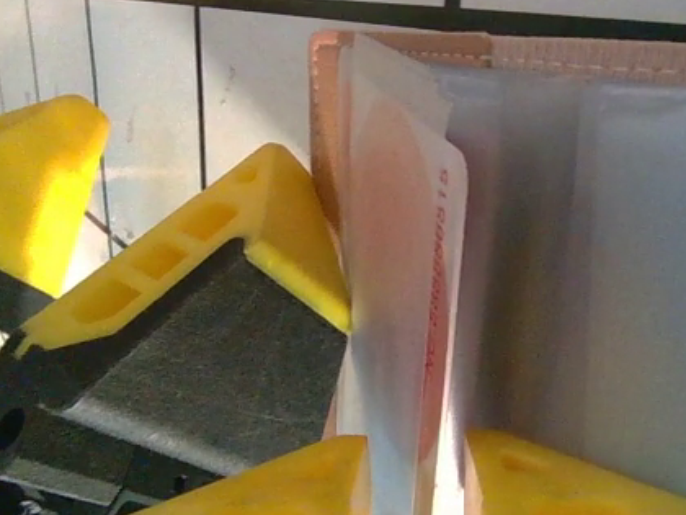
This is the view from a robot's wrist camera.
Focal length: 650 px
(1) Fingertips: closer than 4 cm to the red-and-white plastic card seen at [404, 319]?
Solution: yep
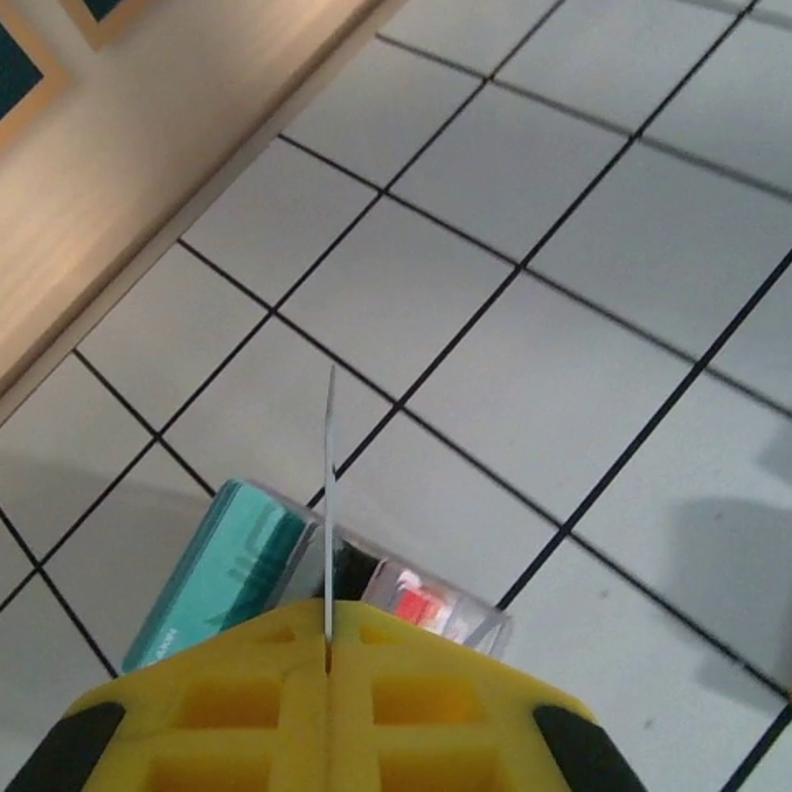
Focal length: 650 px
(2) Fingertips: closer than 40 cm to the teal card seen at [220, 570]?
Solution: yep
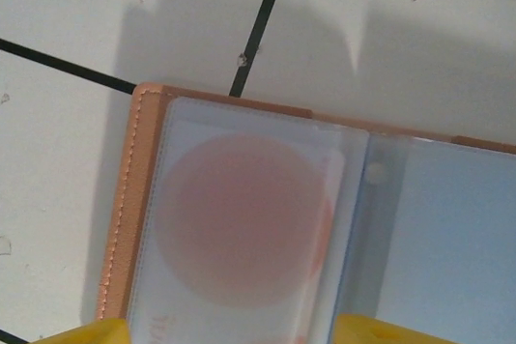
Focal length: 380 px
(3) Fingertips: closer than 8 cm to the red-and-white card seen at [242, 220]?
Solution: yep
